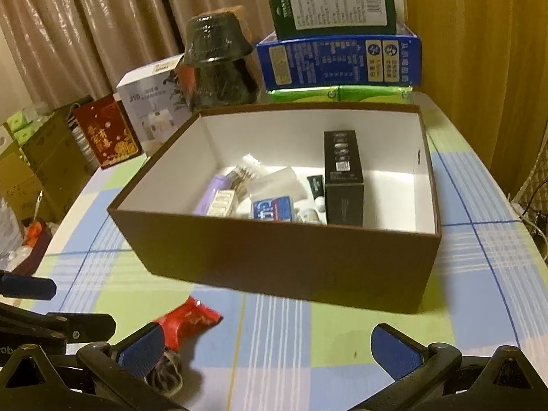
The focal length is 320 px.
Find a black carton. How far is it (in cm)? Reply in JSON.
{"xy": [343, 162], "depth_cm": 35.7}
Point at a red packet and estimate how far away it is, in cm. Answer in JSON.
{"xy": [103, 122], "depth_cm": 56.5}
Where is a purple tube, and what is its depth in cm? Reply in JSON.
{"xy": [220, 181], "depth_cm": 43.7}
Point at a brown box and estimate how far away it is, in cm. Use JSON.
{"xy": [378, 265], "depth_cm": 25.7}
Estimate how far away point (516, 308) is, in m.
0.266
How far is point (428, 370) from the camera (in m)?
0.072
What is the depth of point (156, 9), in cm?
109.2
